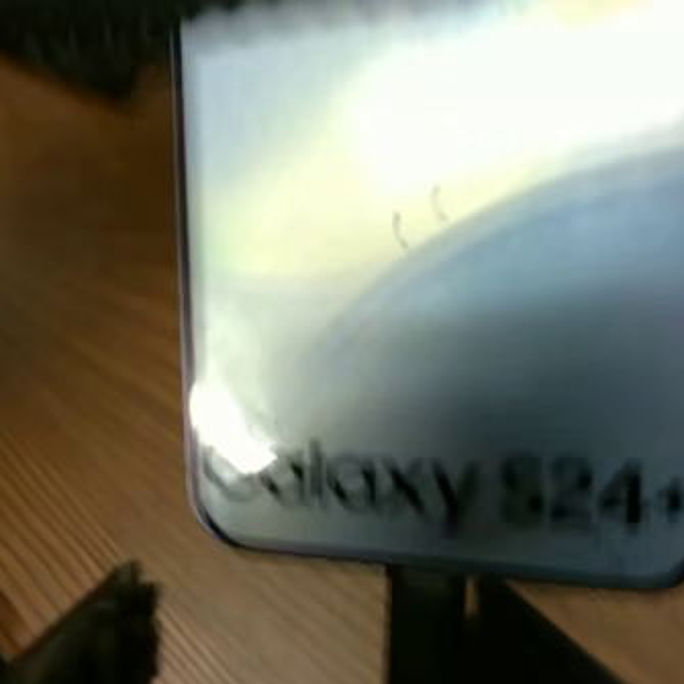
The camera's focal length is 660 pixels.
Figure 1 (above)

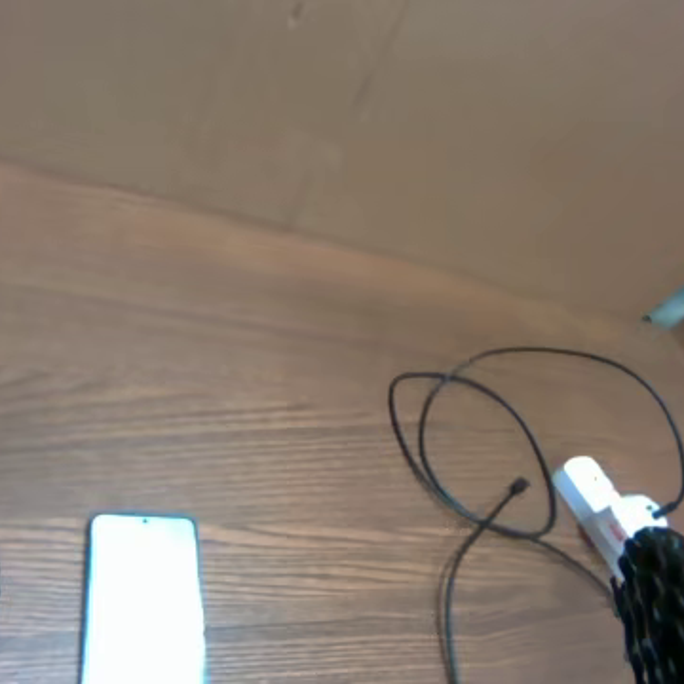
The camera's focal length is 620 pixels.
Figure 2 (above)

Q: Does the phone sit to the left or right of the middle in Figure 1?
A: right
